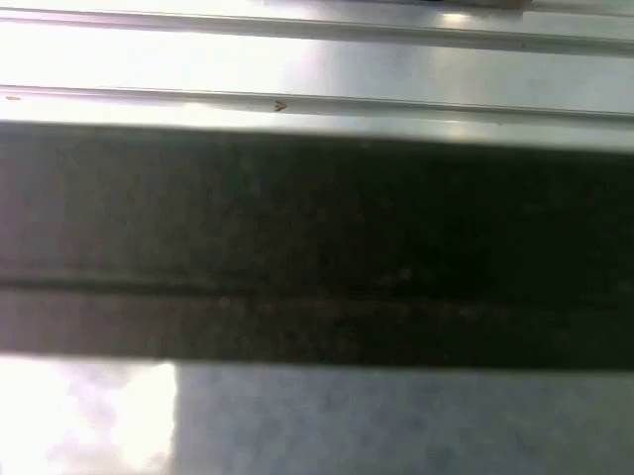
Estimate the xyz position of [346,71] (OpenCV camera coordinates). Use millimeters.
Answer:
(16, -88, 203)

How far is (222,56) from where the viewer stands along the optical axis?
7.90 inches

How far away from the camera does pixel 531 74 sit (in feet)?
0.67

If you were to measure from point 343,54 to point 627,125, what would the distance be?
0.15m

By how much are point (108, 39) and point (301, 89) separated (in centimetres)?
10.2

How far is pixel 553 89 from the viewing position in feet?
0.67

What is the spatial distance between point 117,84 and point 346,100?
117 mm

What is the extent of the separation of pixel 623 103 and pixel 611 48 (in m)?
0.03

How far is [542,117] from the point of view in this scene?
206 mm

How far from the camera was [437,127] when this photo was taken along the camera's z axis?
20.4cm

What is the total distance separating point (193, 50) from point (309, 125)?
0.231ft

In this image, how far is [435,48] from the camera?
8.03 inches

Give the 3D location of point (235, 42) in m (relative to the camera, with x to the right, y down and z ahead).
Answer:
(-0.041, -0.103, 0.201)

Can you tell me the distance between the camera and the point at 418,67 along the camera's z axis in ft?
0.67

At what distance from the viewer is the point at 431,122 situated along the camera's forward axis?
0.20 meters

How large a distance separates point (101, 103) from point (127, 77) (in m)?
0.02

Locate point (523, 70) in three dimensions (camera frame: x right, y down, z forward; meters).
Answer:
(0.110, -0.090, 0.205)

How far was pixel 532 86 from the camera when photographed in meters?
0.20
